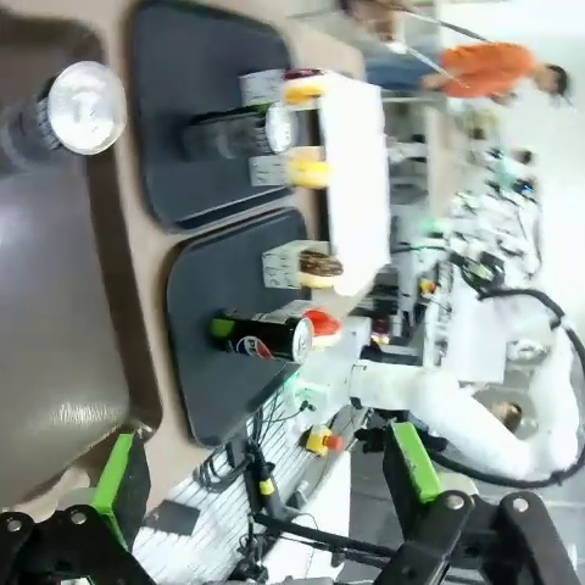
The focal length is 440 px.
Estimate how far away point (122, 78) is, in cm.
36.1
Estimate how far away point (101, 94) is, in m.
0.216
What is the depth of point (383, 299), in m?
2.723
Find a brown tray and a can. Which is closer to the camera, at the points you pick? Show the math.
Brown tray: at (0, 326), depth ≈ 29.5 cm
Can: at (263, 335), depth ≈ 48.6 cm
Compare the depths: 29.5 < 48.6
Answer: brown tray
